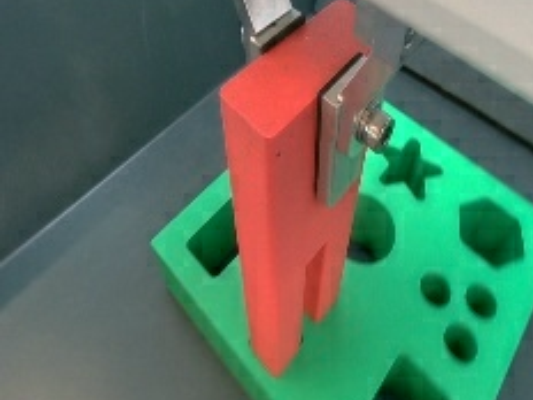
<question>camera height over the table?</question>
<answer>26.9 cm</answer>
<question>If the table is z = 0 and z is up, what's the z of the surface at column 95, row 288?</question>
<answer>0.0 cm</answer>
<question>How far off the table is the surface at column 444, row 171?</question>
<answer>4.9 cm</answer>
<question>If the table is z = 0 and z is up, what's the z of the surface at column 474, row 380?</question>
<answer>4.9 cm</answer>
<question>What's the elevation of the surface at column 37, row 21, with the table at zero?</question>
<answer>11.5 cm</answer>
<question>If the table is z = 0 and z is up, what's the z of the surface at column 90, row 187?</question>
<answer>0.0 cm</answer>
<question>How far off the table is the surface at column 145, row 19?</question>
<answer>8.3 cm</answer>
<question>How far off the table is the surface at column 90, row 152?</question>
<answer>2.5 cm</answer>
